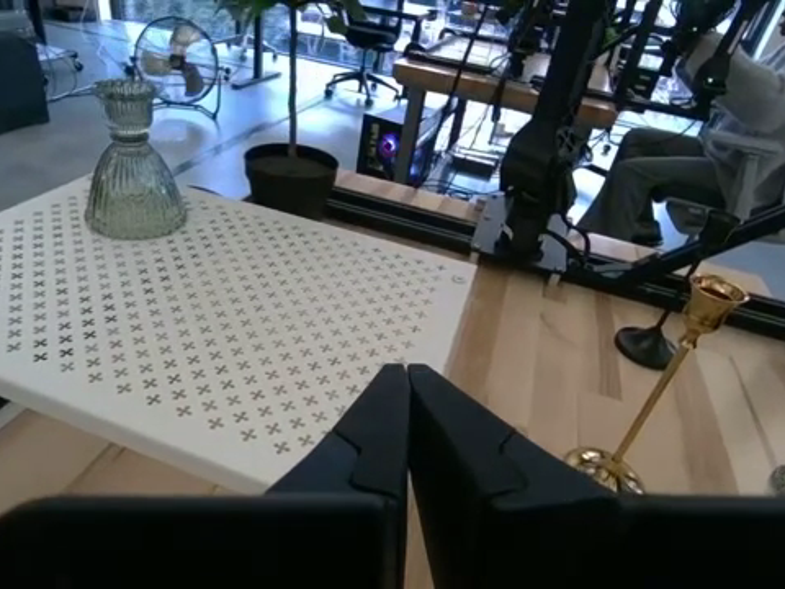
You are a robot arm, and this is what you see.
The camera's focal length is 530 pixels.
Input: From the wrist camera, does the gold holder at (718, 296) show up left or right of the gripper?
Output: right
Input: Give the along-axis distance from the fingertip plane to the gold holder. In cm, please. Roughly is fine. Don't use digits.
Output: twenty-one centimetres
